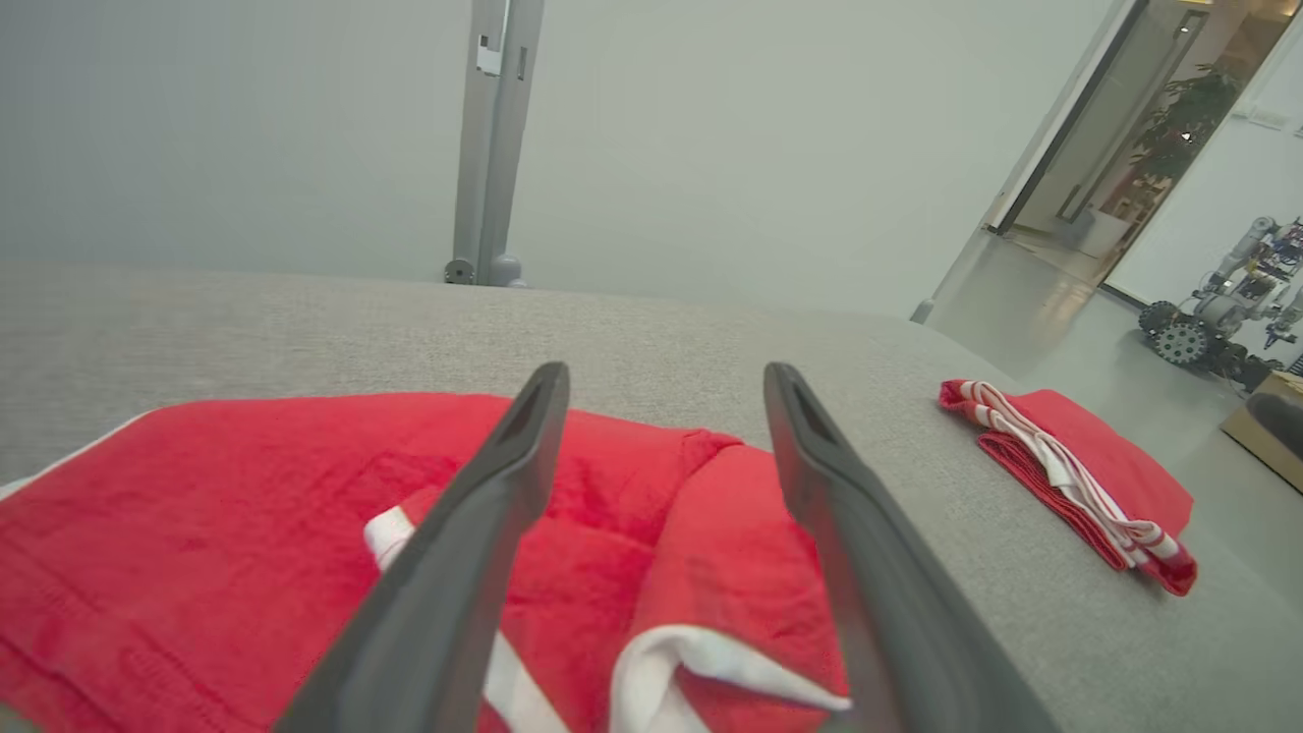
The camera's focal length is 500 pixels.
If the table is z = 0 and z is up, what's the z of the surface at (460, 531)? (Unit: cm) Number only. 11.0
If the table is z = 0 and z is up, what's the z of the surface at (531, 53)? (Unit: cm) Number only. 14.5
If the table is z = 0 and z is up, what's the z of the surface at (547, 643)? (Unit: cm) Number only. 2.9
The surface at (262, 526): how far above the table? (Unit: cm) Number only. 0.0
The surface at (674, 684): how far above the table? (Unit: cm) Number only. 5.5
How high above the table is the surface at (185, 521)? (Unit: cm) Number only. 0.0
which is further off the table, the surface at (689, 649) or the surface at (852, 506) surface at (852, 506)
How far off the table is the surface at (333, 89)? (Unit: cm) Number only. 6.3
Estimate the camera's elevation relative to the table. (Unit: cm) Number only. 16.9
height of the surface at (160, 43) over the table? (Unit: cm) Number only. 7.5
